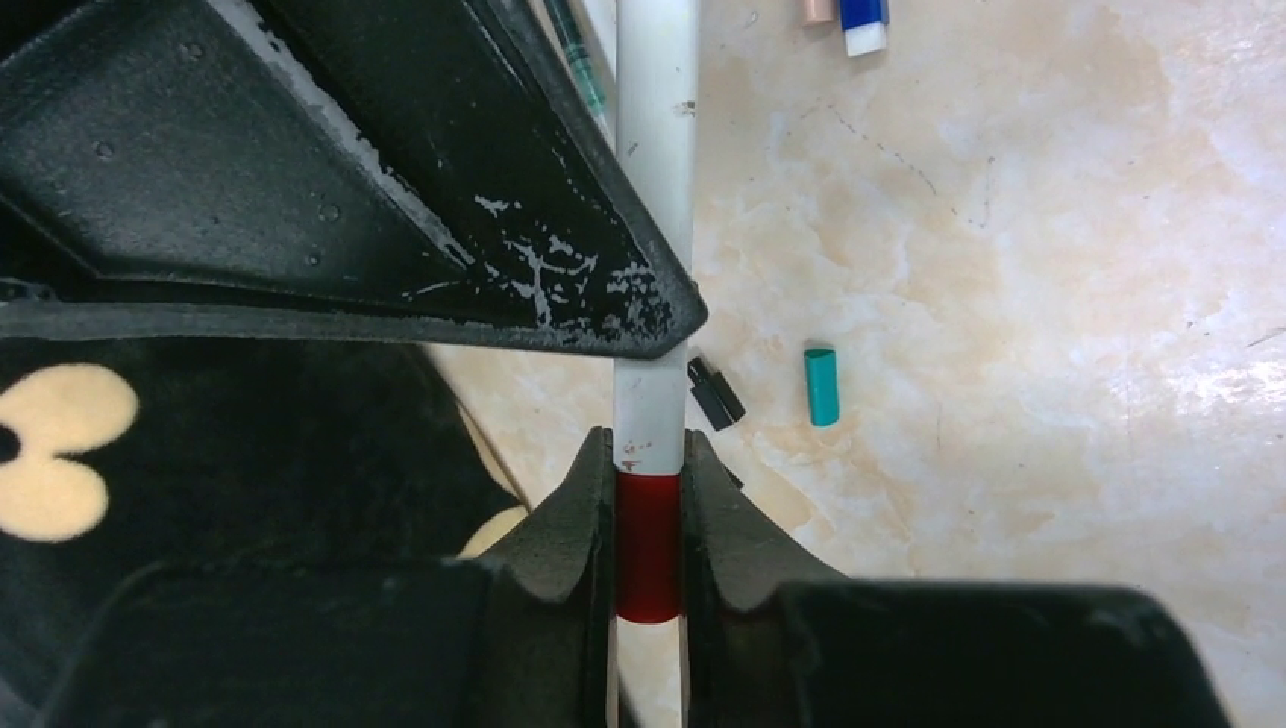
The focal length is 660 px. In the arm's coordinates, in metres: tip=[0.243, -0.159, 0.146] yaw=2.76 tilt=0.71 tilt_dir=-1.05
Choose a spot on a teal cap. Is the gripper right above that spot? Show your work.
Teal cap: at (819, 357)
Going straight down, the gripper lands at: (851, 284)
Error right in the picture ≈ -0.006 m
Error up in the picture ≈ -0.028 m
Picture right, in the arm's axes = (cos(yaw), sin(yaw)) = (cos(2.76), sin(2.76)) = (-0.928, 0.372)
Picture up, in the arm's axes = (-sin(yaw), cos(yaw)) = (-0.372, -0.928)
Move = error right × picture right + error up × picture up = -0.006 × (-0.928, 0.372) + (-0.028) × (-0.372, -0.928) = (0.016, 0.024) m
Target = tip + move = (0.243, -0.159) + (0.016, 0.024) = (0.259, -0.135) m
Distance to move = √(0.016² + 0.024²) = 0.029 m
Lined up (within 0.02 m)? 0.029 ≥ 0.02, so no
